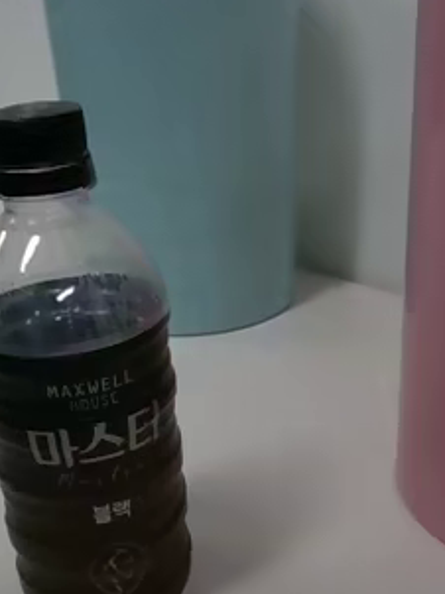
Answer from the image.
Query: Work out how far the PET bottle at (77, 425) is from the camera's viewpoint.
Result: 23.4 cm
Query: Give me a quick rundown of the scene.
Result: A clear plastic bottle of dark Maxwell House drink with a black cap stands at the left on a white surface. Behind it is a large light blue cylindrical container, and part of a pink one shows at the right edge. The background is a plain pale wall, and the lighting is dim.
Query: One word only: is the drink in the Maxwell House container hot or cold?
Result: Unknown
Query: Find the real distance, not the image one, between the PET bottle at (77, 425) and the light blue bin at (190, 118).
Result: 27.2 cm
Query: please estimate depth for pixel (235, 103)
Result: 47.2 cm
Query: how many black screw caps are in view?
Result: Just one.
